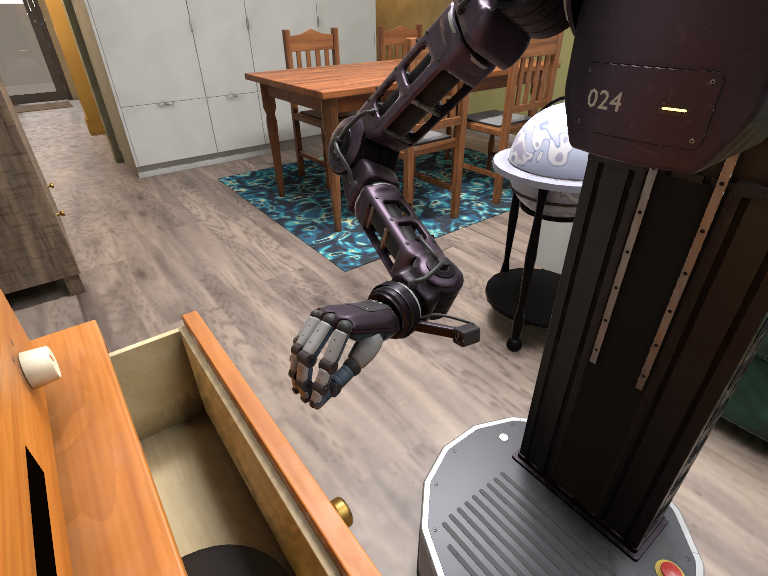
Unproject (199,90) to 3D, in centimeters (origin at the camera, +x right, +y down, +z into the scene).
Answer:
(-139.7, -149.6, 336.3)

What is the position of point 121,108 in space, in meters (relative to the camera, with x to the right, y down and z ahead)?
(-1.841, -1.259, 3.114)

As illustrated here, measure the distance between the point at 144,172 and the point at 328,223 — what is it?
176.8 cm

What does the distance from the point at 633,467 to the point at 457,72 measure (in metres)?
0.687

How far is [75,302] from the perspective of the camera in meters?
1.978

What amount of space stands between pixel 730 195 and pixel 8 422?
27.33 inches

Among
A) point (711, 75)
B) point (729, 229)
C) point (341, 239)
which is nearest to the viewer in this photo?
point (711, 75)

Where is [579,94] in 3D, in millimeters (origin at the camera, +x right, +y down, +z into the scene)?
(192, -190, 437)

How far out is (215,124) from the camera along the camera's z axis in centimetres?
353.4

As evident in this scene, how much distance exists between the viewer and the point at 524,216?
272.7cm

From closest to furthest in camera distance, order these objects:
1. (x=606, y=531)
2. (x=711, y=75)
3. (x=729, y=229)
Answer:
(x=711, y=75) < (x=729, y=229) < (x=606, y=531)

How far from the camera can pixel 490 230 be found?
256.3 cm

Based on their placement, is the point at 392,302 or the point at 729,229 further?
the point at 729,229

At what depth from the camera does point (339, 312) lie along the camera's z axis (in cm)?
41.9

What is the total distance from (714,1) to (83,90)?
547.6cm

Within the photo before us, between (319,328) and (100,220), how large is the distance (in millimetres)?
2917

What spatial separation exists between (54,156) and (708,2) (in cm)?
491.7

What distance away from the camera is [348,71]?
2.672 metres

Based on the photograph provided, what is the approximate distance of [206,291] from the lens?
6.703ft

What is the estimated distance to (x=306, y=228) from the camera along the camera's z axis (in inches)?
102.12

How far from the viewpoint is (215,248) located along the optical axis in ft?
7.900

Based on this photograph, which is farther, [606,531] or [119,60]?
[119,60]

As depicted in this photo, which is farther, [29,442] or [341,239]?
[341,239]
